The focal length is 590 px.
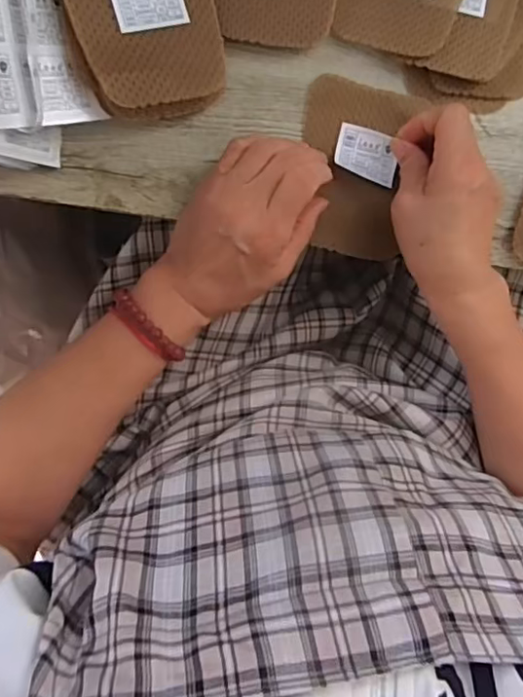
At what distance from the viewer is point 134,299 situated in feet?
1.312

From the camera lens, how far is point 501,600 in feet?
0.802

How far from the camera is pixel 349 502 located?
0.270 metres

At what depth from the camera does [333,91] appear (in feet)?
1.315

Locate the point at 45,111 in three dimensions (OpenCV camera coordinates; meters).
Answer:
(-0.134, -0.148, 0.364)

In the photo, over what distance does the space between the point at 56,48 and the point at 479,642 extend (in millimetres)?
388

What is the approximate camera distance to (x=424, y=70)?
391 mm

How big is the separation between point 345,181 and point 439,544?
0.253 meters

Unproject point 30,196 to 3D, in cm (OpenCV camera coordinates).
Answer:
(-15.6, -10.6, 40.9)

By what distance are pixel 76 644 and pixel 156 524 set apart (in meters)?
0.053

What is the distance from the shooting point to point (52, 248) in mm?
712

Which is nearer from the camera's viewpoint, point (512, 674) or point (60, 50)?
point (512, 674)

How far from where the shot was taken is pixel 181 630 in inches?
9.04

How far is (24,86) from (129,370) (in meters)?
0.187

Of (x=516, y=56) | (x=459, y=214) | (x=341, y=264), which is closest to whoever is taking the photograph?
(x=459, y=214)

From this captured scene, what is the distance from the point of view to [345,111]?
0.404 meters

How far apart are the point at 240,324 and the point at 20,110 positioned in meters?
0.204

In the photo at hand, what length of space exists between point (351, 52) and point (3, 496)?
36.7 centimetres

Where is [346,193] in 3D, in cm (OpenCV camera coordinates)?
(6.1, -11.3, 41.0)

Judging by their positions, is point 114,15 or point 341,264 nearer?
point 114,15

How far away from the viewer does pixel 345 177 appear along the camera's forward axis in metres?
0.407

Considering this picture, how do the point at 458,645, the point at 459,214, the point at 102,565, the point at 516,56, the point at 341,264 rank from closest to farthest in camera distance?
the point at 458,645
the point at 102,565
the point at 459,214
the point at 516,56
the point at 341,264

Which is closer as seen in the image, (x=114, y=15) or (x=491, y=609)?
(x=491, y=609)
